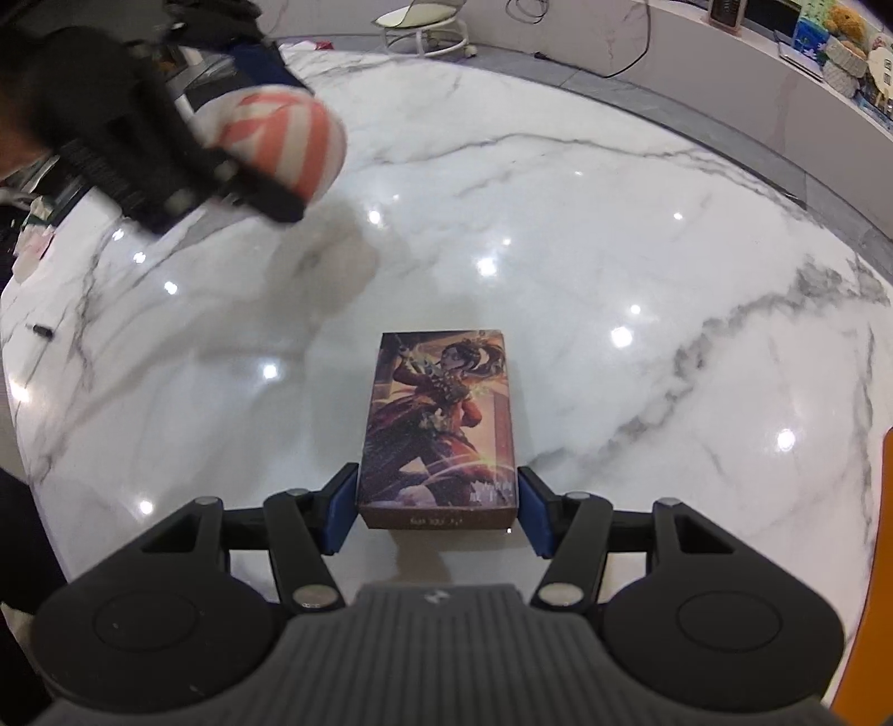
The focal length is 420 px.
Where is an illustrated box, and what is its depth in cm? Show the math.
Position in the image: (440, 424)
Edge pixels: (437, 331), (437, 529)
Apparent size = 529 - 331 = 198 px
Actual size: about 6.7 cm
Depth = focal length * actual size / apparent size = 420 * 6.7 / 198 = 14.2 cm
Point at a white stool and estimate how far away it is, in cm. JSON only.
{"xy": [423, 28], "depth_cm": 95.5}
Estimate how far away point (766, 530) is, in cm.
15.4
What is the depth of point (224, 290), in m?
0.257
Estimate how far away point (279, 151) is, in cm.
13.2
